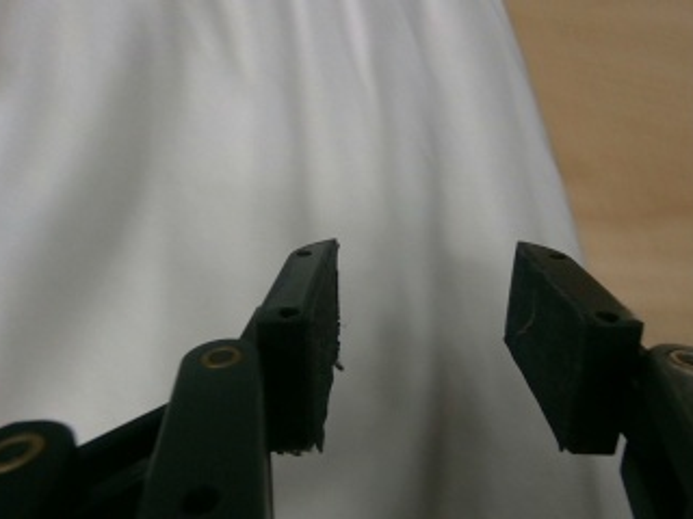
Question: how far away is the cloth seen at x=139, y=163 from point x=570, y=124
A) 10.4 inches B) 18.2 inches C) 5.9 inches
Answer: C)

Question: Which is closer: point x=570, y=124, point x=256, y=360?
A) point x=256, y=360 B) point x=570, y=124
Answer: A)

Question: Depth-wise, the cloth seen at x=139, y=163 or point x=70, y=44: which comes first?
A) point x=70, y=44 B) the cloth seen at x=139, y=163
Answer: B)

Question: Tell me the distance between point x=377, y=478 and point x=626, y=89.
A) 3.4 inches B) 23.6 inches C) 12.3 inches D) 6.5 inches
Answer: D)

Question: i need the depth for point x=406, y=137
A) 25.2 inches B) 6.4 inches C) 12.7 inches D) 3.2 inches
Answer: B)

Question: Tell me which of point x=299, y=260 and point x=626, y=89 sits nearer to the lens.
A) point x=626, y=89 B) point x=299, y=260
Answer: B)

